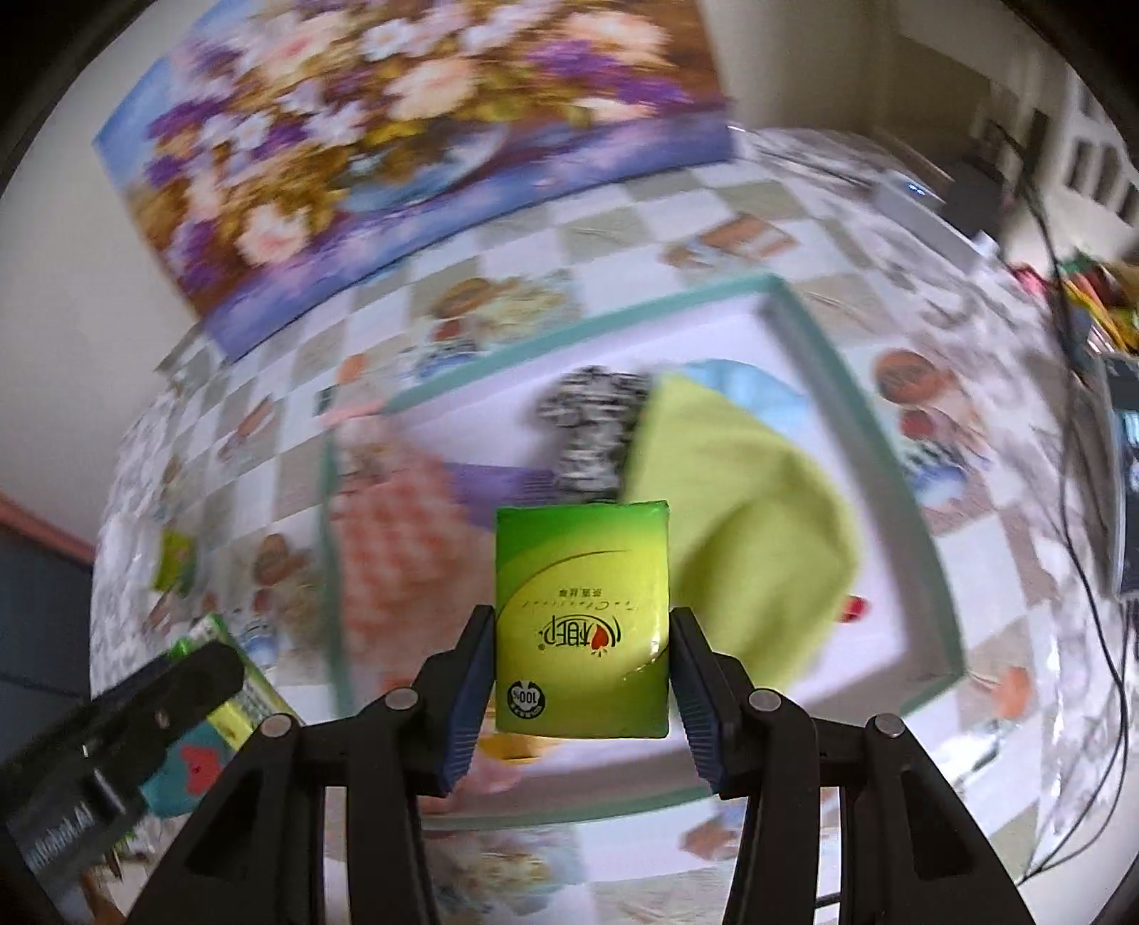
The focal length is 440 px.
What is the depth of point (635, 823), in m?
0.162
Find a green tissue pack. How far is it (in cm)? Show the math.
Pixel: (579, 573)
Opposite edges: (496, 620), (668, 620)
Size in the image = 668 − 496 = 172 px
Physical size ≈ 4.4 cm
Distance = focal length × physical size ÷ size in the image = 440 × 4.4 ÷ 172 = 11.3 cm
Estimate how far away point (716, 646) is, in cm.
15.5
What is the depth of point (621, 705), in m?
0.103
